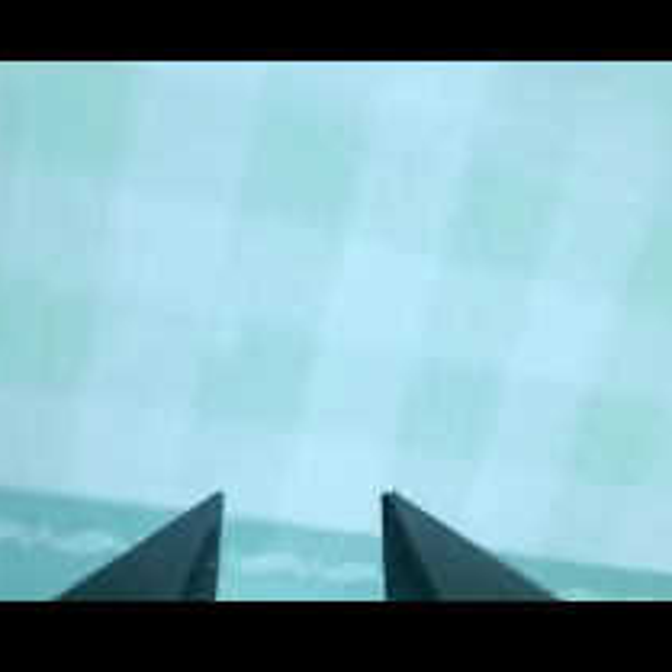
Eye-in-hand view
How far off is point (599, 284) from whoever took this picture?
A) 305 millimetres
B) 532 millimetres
A
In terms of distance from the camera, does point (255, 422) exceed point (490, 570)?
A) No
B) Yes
B
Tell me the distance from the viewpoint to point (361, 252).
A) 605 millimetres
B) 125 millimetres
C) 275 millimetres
C
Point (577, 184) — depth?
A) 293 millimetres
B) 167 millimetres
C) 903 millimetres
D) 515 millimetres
A
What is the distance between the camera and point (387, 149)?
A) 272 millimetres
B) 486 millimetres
A
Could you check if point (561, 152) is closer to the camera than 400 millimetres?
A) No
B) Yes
B
